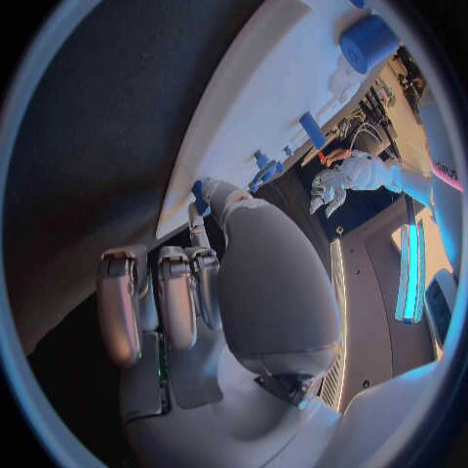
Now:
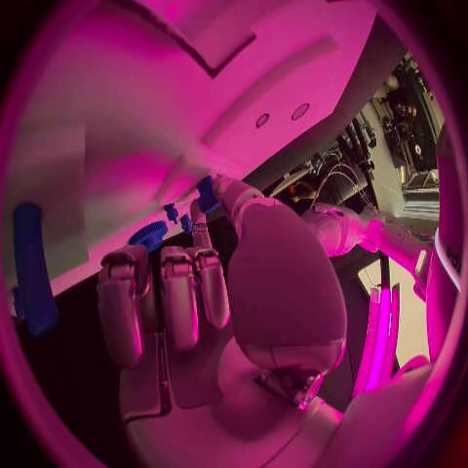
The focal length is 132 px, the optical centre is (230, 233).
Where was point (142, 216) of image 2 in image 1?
[278, 151]
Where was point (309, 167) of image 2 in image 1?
[336, 131]
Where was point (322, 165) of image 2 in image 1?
[348, 127]
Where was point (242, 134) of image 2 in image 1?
[326, 112]
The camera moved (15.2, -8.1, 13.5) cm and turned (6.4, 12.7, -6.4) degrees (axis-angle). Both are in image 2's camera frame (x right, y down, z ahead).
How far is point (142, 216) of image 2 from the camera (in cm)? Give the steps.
Match in image 1: (278, 151)
Lens distortion: too large to triangulate
Depth by eye ≈ 12.9 cm
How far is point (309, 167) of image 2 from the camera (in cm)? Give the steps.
Match in image 1: (336, 131)
Lens distortion: too large to triangulate
Depth by eye ≈ 124.6 cm
